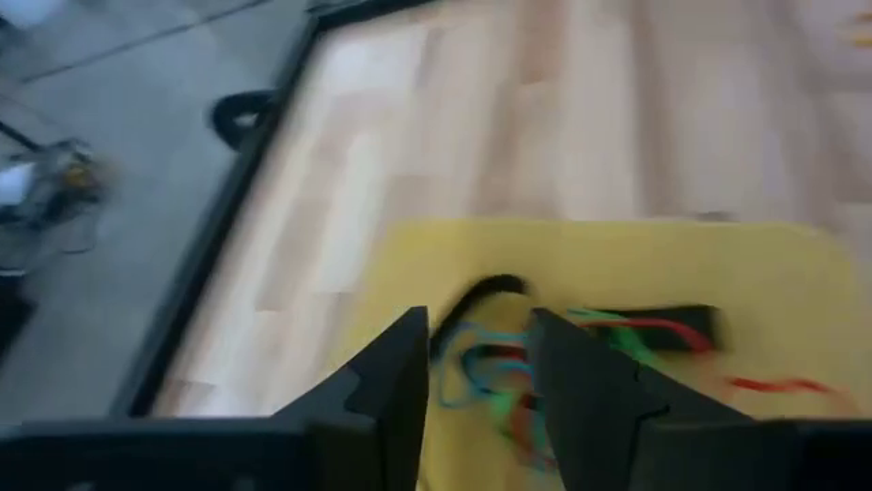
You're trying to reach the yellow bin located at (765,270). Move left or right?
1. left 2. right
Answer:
2.
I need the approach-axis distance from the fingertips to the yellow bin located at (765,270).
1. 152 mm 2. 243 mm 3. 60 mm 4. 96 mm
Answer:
3.
